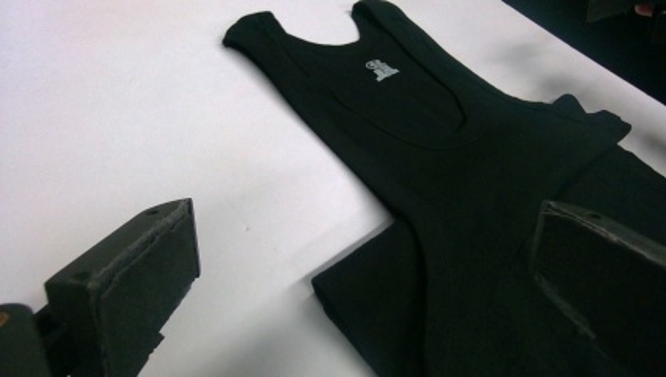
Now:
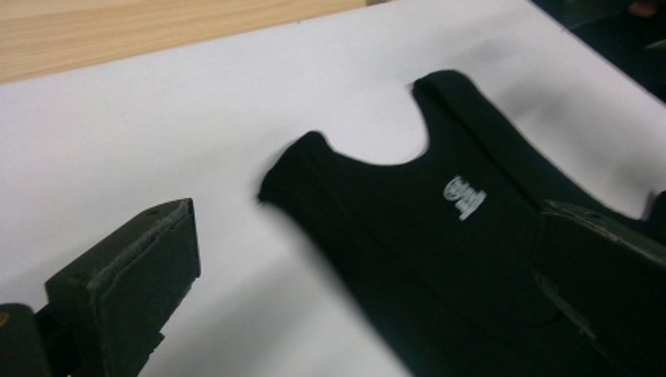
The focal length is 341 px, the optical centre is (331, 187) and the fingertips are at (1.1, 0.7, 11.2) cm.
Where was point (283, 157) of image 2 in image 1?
[241, 22]
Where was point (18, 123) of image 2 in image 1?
out of view
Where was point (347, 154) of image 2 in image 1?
[295, 35]
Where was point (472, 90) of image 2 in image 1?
[400, 14]
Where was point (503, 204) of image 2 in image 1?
[412, 77]
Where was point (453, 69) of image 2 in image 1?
[385, 1]
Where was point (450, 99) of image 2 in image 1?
[381, 19]
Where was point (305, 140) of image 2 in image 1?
[260, 17]
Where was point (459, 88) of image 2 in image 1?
[390, 12]
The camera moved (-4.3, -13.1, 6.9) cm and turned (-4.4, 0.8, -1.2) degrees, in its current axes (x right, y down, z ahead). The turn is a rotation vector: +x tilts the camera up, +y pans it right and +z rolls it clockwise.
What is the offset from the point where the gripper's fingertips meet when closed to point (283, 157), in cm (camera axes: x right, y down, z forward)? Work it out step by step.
Same point in image 1: (241, 22)
Lens distortion: small
With the camera's turn undone = (241, 22) rotated by (4.4, -0.8, 1.2) degrees = (236, -14)
Shift in y = -14 - 157 = -171 px
Pixels from centre = -14 - 187 = -201 px
Depth = (focal length × move down - pixels from centre × move ahead) / shift = (341 × (-13.1) - (-201) × 6.9) / (-171) = (-4467.1 - (-1386.9)) / (-171) = -3080.2 / (-171) = 18.0 cm
Right of the camera = (x - centre x) × depth / focal length = (283 - 331) × 18.0 / 341 = -2.5 cm
Down from the camera = (y - centre y) × depth / focal length = (157 - 187) × 18.0 / 341 = -1.6 cm
From the fingertips = (right, down, depth) - fingertips = (-2.5, -1.6, 18.0) - (1.1, 0.7, 11.2) = (-3.6, -2.3, 6.8) cm
Is that point where the fingertips would close? no
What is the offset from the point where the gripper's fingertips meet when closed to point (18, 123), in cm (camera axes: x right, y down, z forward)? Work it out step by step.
Same point in image 1: out of view, so can't triangulate
Depth by eye ≈ 15.3 cm
Right of the camera ≈ -14.2 cm
Down from the camera ≈ -2.9 cm
From the fingertips = (right, down, depth) - fingertips = (-14.2, -2.9, 15.3) - (1.1, 0.7, 11.2) = (-15.3, -3.6, 4.1) cm
Is that point where the fingertips would close? no
